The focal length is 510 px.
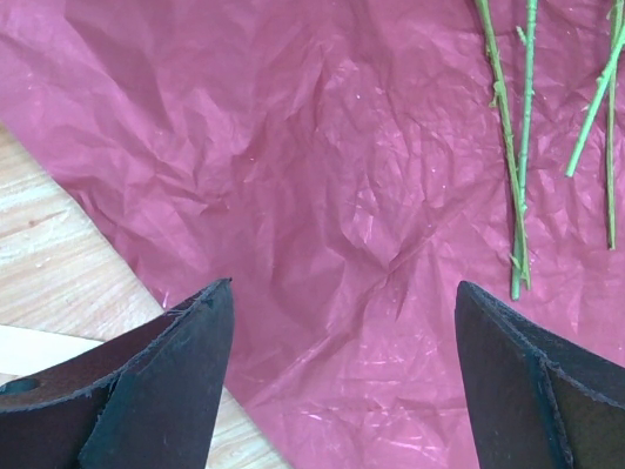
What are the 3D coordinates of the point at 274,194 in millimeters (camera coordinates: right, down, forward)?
(-23, -25, 322)

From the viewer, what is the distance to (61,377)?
81 mm

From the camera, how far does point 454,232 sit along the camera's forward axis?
33.3cm

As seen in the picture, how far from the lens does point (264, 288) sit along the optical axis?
1.034 feet

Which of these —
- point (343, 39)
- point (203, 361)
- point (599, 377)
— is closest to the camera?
point (599, 377)

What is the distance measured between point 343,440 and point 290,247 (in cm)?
12.2

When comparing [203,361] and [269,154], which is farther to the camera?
[269,154]

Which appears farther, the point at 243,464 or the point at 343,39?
the point at 343,39

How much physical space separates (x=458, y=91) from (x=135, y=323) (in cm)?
25.7

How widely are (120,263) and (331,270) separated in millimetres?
126

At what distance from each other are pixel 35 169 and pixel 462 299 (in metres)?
0.271

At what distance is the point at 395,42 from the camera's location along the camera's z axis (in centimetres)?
34.0

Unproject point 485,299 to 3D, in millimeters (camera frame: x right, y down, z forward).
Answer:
(43, 16, 124)

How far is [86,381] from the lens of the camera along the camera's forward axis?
7.8 centimetres

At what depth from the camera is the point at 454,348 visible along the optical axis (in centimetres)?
32.6

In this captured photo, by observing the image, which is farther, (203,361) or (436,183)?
(436,183)

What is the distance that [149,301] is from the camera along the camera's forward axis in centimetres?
30.8

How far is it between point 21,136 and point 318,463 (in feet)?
0.828

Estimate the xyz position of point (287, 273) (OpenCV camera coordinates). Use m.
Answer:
(-0.015, 0.024, 0.317)

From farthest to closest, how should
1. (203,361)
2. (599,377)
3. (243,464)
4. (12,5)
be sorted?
(243,464) > (12,5) > (203,361) > (599,377)

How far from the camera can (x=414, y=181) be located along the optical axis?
33.3 centimetres

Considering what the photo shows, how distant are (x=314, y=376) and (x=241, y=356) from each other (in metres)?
0.046

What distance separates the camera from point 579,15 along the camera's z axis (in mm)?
359
